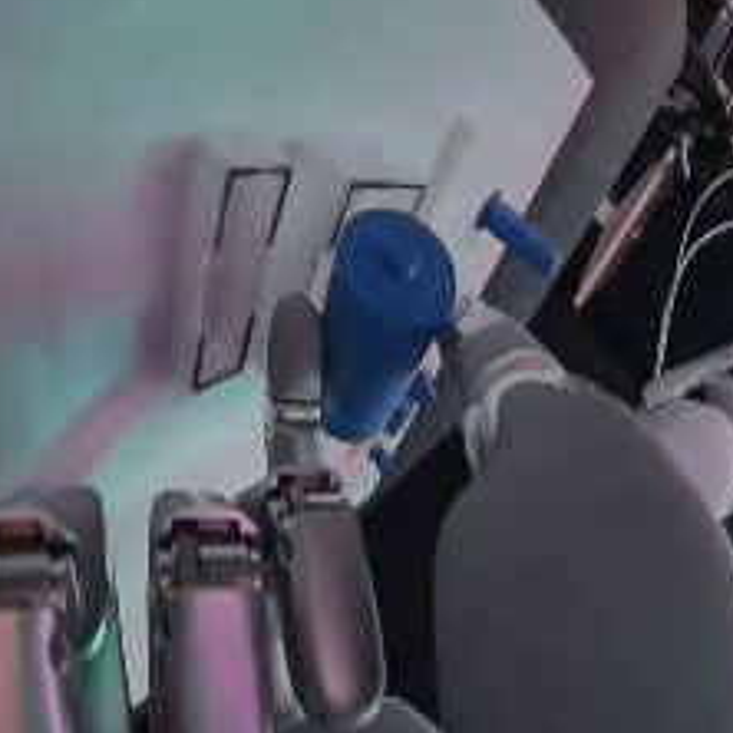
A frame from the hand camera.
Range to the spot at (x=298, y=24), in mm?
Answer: It's about 95 mm away.
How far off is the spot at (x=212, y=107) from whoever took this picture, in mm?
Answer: About 91 mm from the camera.
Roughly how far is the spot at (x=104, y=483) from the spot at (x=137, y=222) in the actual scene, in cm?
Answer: I get 7.2 cm.
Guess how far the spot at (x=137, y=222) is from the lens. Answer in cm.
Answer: It's about 9.2 cm away.
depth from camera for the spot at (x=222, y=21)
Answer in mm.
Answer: I'd estimate 81 mm.
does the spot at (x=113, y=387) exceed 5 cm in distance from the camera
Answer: Yes
